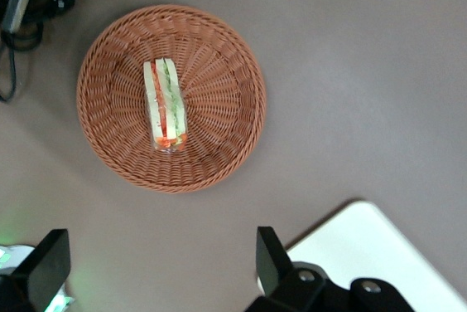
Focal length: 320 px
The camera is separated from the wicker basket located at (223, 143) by 54.7 centimeters.
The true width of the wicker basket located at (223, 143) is 29.0 centimeters.
